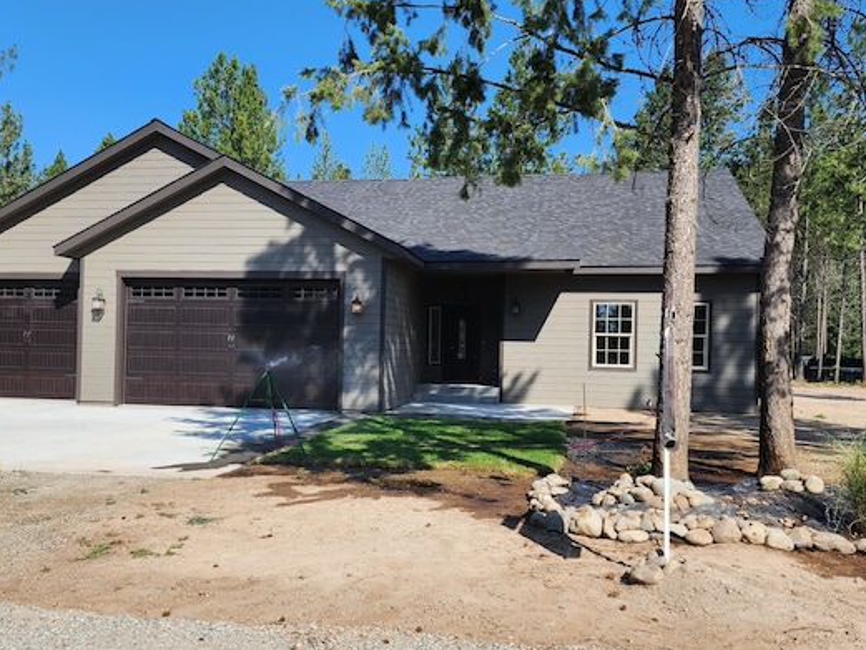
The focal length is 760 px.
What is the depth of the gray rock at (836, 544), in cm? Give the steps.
Opposite edges: (812, 538), (855, 547)
Real size: about 30.0 cm
Size in pixels = sqrt((855 - 812)^2 + (547 - 538)^2) = 44 px
Distance = focal length * real size / size in pixels = 760 * 30.0 / 44 = 518.2 cm
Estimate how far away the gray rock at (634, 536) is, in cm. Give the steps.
Opposite edges: (616, 536), (649, 536)
Real size: about 23.1 cm
Size in pixels = 649 - 616 = 33 px
Distance = focal length * real size / size in pixels = 760 * 23.1 / 33 = 532.0 cm
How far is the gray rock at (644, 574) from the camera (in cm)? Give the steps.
Opposite edges: (626, 572), (663, 577)
Real size: about 22.1 cm
Size in pixels = sqrt((663 - 626)^2 + (577 - 572)^2) = 37 px
Distance = focal length * real size / size in pixels = 760 * 22.1 / 37 = 453.9 cm
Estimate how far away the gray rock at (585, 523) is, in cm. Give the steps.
Opposite edges: (568, 523), (603, 523)
Real size: about 25.1 cm
Size in pixels = 603 - 568 = 35 px
Distance = focal length * real size / size in pixels = 760 * 25.1 / 35 = 545.0 cm
